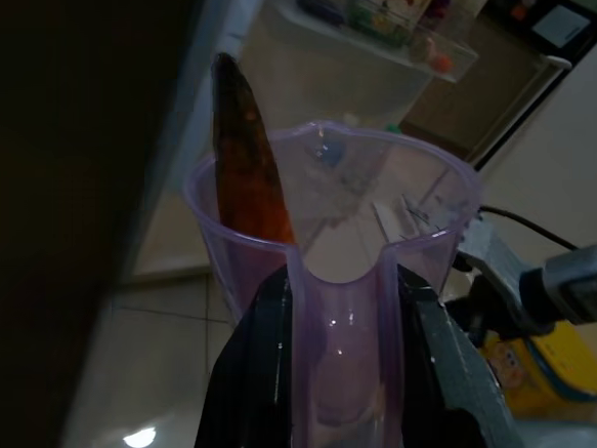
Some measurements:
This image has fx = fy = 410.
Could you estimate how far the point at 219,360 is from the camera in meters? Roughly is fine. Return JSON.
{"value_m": 0.07}
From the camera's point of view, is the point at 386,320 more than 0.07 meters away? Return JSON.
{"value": true}
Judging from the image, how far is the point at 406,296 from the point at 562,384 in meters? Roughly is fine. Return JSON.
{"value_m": 1.03}
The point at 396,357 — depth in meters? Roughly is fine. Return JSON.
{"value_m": 0.08}
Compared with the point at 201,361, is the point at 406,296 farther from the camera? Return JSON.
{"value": false}
